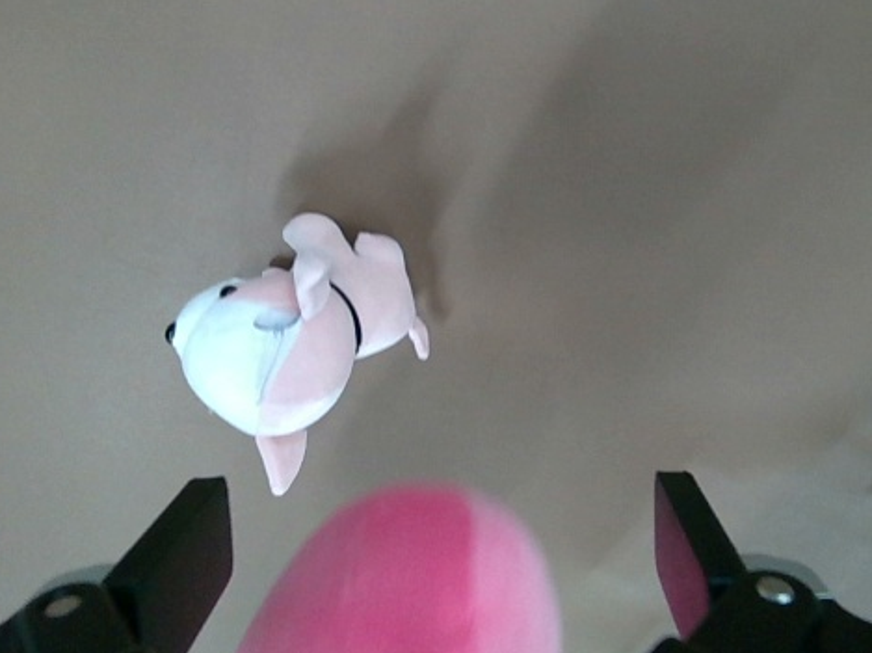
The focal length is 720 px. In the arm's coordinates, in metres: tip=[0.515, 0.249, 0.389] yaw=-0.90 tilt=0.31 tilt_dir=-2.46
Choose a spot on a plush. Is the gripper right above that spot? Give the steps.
Plush: at (268, 345)
Spot straight below the gripper: (466, 80)
Error right in the image ≈ -0.118 m
Error up in the image ≈ -0.118 m
Image right, in the arm's axes = (cos(yaw), sin(yaw)) = (cos(-0.90), sin(-0.90)) = (0.622, -0.783)
Image up, in the arm's axes = (-sin(yaw), cos(yaw)) = (0.783, 0.622)
Move = error right × image right + error up × image up = -0.118 × (0.622, -0.783) + (-0.118) × (0.783, 0.622) = (-0.166, 0.019) m
Goal = tip + move = (0.515, 0.249) + (-0.166, 0.019) = (0.349, 0.268) m
Distance to move = √((-0.166)² + 0.019²) = 0.167 m
Lined up (within 0.02 m)? 0.167 ≥ 0.02, so no
